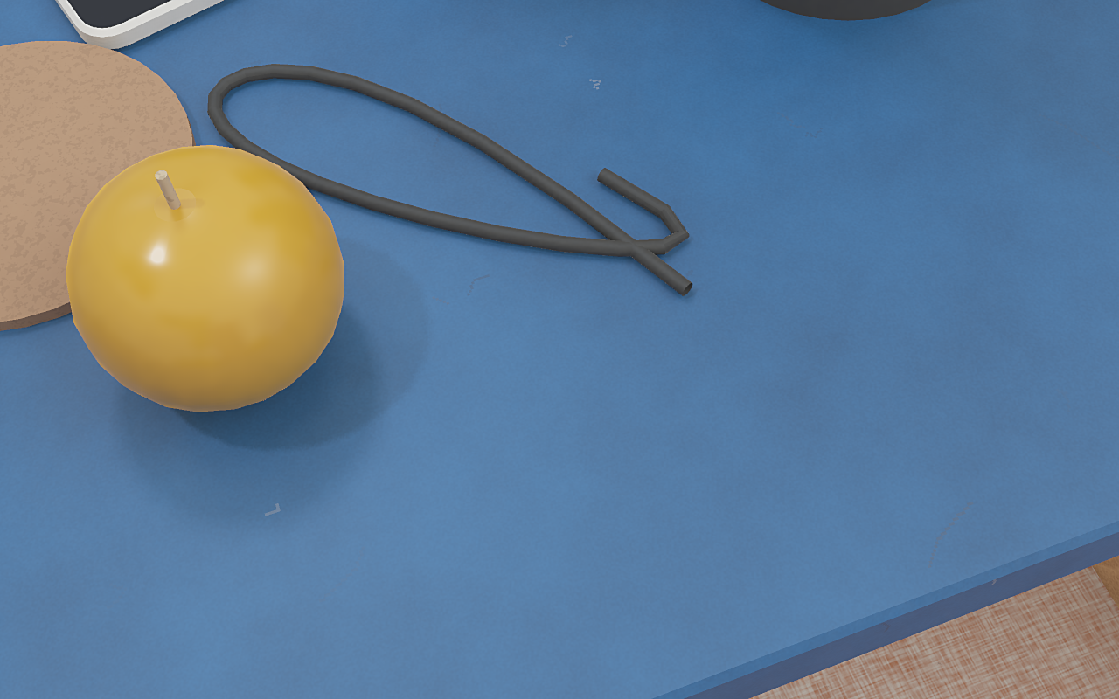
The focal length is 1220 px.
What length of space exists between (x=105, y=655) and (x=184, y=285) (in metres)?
0.09

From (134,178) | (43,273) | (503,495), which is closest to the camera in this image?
(134,178)

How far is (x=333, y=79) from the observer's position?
0.35m

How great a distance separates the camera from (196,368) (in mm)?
262

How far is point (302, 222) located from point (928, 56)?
0.19 metres

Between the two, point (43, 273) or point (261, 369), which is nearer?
point (261, 369)

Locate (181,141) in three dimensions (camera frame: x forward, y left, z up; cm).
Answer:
(33.8, 10.5, 5.8)

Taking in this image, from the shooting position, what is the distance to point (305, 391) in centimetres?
30.2

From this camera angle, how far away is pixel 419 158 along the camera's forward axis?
0.34 meters

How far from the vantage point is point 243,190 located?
265 mm

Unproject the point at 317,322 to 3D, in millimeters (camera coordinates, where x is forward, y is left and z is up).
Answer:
(275, 54, 6)

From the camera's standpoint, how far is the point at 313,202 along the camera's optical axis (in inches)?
11.04

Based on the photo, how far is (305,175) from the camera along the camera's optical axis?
331mm

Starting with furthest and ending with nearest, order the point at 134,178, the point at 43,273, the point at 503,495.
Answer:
the point at 43,273 > the point at 503,495 > the point at 134,178

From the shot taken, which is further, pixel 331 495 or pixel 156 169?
pixel 331 495

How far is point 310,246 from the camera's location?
27.1 centimetres

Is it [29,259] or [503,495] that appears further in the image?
[29,259]

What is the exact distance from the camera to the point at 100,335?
263mm

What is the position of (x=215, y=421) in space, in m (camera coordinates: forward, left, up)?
(0.298, 0.084, -0.018)

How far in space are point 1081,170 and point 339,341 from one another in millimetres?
206

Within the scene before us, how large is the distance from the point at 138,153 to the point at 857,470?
20.9 centimetres

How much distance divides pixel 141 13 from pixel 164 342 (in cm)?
14.4

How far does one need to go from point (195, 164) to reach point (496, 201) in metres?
0.09
